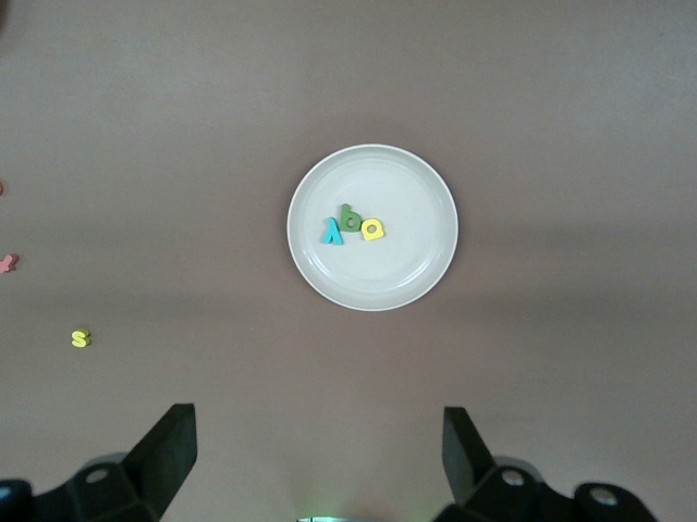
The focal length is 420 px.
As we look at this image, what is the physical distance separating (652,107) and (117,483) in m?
0.568

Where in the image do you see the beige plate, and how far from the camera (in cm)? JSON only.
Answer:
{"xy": [403, 271], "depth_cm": 52.3}

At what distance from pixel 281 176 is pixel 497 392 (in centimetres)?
40.0

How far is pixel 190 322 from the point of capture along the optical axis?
56.8 centimetres

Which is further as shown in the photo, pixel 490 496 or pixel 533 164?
pixel 533 164

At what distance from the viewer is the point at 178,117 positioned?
491 millimetres

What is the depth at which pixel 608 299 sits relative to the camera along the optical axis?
0.520 meters

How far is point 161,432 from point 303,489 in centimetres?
59.3

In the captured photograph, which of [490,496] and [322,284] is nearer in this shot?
[490,496]

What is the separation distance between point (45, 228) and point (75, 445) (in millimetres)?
343

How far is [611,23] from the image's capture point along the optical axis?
43.5 cm

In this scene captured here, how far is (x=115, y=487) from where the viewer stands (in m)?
0.102

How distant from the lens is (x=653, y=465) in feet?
1.920

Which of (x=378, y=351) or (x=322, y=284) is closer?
(x=322, y=284)

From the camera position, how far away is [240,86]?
0.476 m

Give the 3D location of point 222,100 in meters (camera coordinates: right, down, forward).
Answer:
(-0.148, -0.187, 0.482)

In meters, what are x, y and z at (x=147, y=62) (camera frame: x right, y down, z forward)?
(-0.232, -0.228, 0.475)

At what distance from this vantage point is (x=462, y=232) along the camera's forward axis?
1.666 ft
